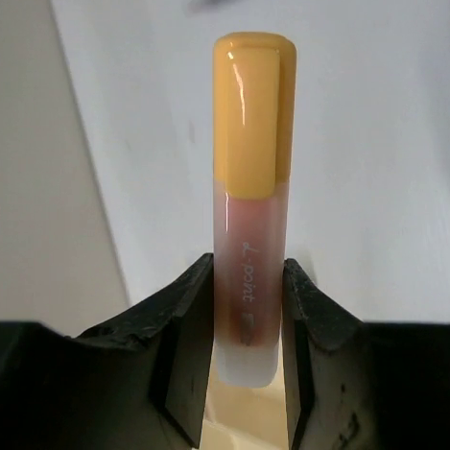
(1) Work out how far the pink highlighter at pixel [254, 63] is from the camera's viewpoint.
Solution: 10.3 cm
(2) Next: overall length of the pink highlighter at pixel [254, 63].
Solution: 11.5 cm
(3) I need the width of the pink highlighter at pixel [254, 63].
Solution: 2.3 cm
